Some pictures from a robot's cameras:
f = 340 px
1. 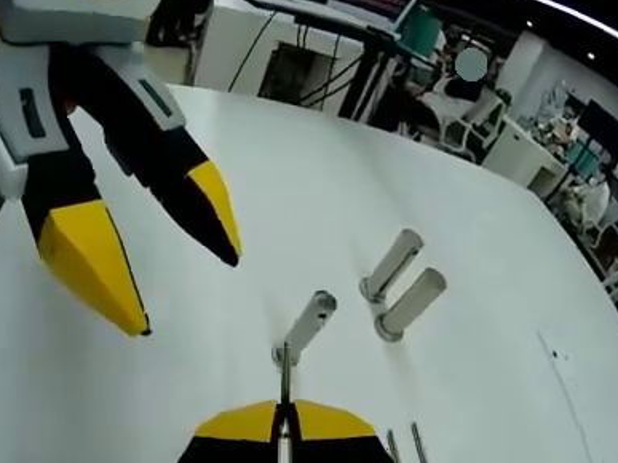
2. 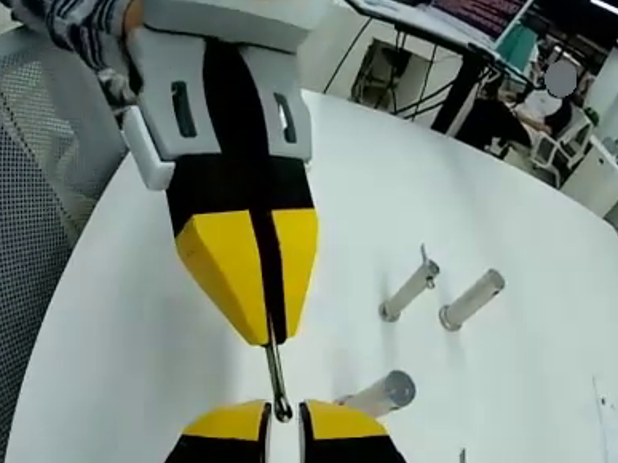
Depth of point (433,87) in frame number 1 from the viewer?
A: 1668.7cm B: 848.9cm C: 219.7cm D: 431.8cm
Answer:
C
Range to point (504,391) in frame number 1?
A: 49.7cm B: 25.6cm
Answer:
B
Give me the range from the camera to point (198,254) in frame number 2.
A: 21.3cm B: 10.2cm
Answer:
B
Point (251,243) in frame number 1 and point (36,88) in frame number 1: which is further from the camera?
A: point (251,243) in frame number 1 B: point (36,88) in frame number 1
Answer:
A
